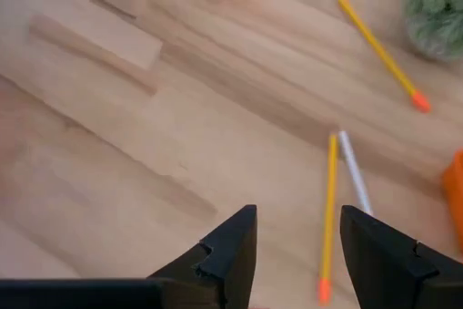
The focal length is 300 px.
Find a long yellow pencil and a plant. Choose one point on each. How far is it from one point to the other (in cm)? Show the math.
Long yellow pencil: at (332, 171), depth ~ 30.9 cm
Plant: at (453, 25), depth ~ 23.4 cm
Gap in the image plane ~ 14.4 cm
Depth gap = 30.9 - 23.4 = 7.5 cm
Distance = sqrt(gap in the image plane**2 + depth gap**2) = sqrt(14.4**2 + 7.5**2) = 16.2 cm
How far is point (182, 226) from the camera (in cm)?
31.6
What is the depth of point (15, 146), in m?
0.351
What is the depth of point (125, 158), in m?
0.336
